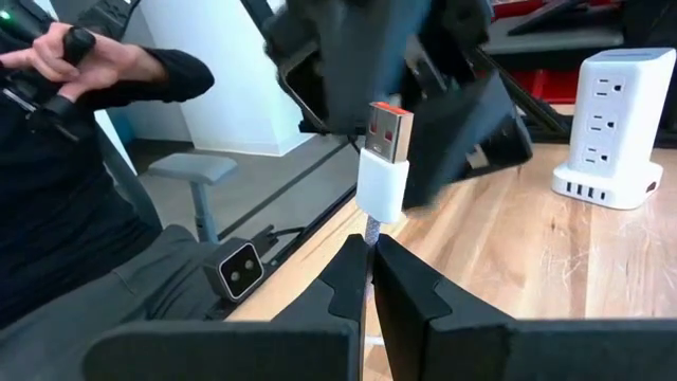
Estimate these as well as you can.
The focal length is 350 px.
From this camera angle, which side of the white USB charger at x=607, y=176 should you search to find the white USB plug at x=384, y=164: left or right?
left

Is it wrong to say the white USB charger isn't to the left of the white USB plug?
no

A shout from the camera bounces off each object. Which of the white USB charger or the white USB plug sends its echo back slower?
the white USB charger

If the white USB plug and the white USB charger swapped places, would the white USB plug look bigger to the camera afterward?
no

